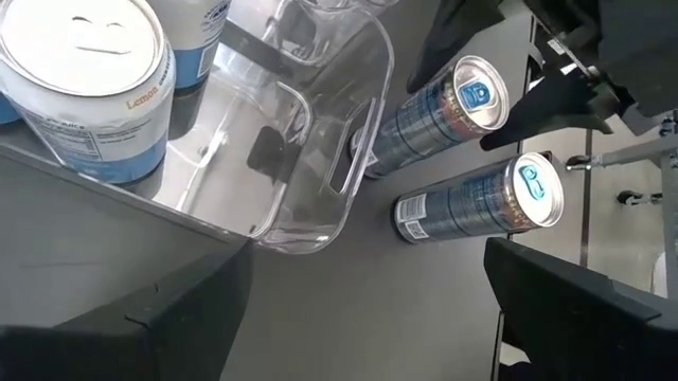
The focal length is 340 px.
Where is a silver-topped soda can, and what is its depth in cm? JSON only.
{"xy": [502, 199], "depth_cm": 22.8}
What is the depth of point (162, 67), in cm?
14.5
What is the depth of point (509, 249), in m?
0.094
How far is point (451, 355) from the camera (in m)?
0.338
